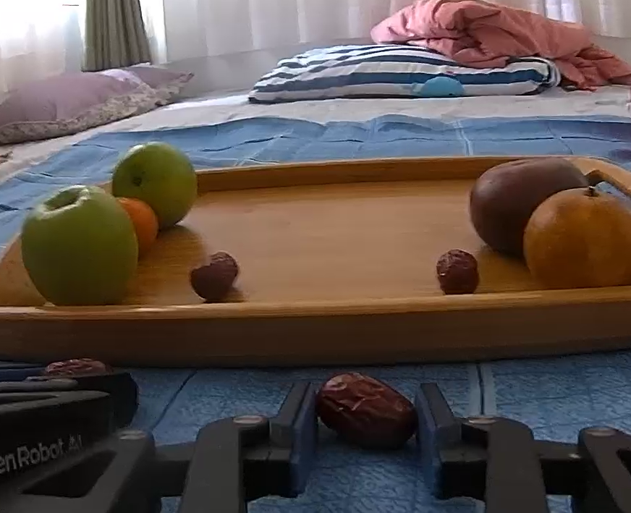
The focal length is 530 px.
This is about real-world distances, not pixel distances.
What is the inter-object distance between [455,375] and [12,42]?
63.07 inches

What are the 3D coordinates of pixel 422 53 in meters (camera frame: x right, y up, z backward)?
(0.237, 0.467, -1.162)

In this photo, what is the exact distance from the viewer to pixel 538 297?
0.18 m

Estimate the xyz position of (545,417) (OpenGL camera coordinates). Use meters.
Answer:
(0.073, -0.052, -0.158)

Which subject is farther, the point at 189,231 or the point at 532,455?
the point at 189,231

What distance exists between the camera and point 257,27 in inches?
66.61

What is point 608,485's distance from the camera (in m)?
0.07

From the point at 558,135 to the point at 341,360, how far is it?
485 millimetres

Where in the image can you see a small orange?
[141,221]

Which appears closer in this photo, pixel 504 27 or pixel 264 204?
pixel 264 204

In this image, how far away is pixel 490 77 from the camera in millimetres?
1060

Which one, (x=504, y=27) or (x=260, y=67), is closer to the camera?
(x=504, y=27)

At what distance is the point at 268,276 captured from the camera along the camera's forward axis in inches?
10.73

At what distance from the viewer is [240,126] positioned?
67.9cm

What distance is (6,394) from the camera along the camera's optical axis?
0.333 feet

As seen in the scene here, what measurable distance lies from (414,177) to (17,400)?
0.36 m

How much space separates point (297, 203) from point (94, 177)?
275mm

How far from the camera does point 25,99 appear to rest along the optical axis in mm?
1271
